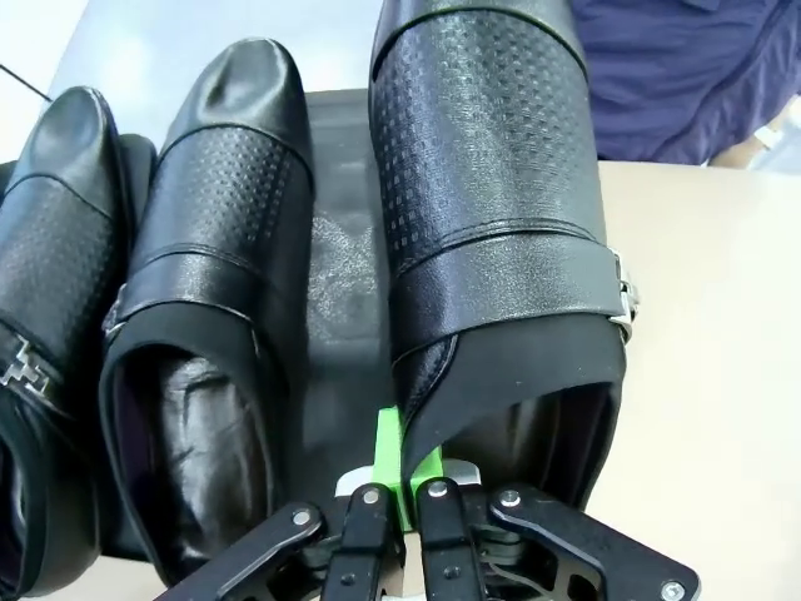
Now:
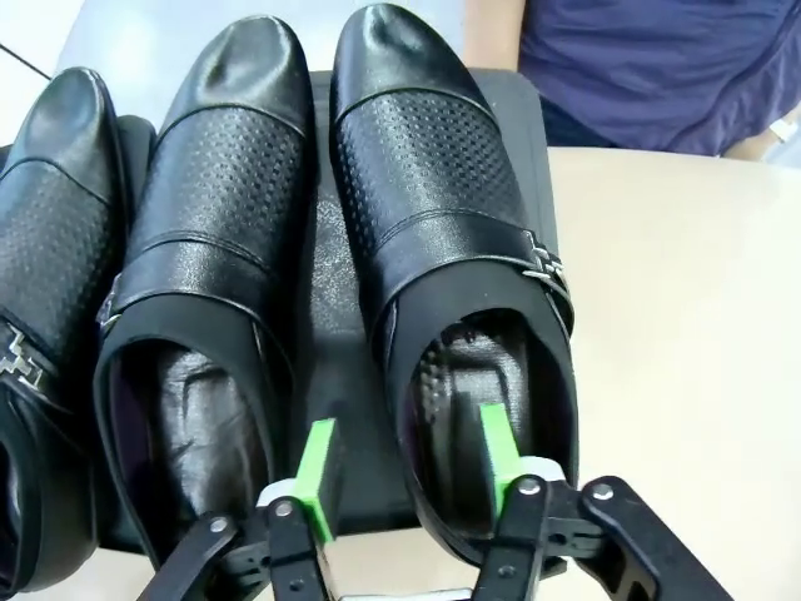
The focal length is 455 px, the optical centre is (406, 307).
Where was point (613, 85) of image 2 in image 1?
[598, 99]
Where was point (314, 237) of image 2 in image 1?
[309, 251]
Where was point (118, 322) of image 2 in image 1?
[123, 329]
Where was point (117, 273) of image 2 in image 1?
[121, 284]
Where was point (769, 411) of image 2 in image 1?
[759, 413]
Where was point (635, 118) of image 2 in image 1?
[620, 130]
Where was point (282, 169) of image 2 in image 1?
[279, 186]
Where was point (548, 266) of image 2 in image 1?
moved
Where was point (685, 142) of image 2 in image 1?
[669, 151]
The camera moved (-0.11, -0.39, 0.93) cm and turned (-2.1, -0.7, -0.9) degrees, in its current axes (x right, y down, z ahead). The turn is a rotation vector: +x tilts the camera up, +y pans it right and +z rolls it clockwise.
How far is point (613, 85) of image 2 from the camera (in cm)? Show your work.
Same point in image 1: (598, 99)
Lens distortion: too large to triangulate
Depth by eye ≈ 35.4 cm
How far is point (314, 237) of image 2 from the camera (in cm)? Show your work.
Same point in image 1: (309, 251)
Lens distortion: small
With the camera's turn undone = (309, 251) rotated by (2.1, 0.7, 0.9) degrees = (315, 233)
Parallax in y = 233 − 237 = -4 px, too small to triangulate
Depth by eye ≈ 22.5 cm
